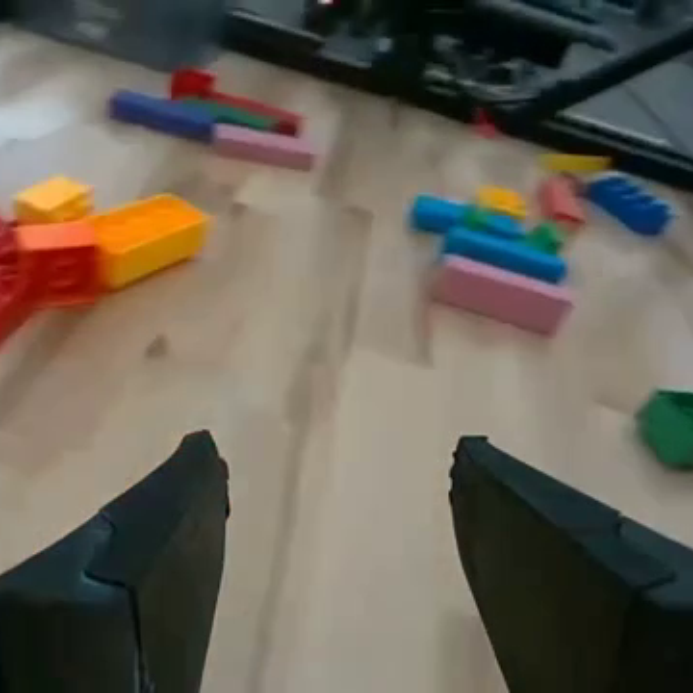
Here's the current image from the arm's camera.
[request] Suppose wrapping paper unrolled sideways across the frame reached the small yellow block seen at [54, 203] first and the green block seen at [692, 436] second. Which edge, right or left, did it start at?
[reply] Left
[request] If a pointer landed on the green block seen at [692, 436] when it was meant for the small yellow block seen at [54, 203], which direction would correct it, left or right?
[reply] Left
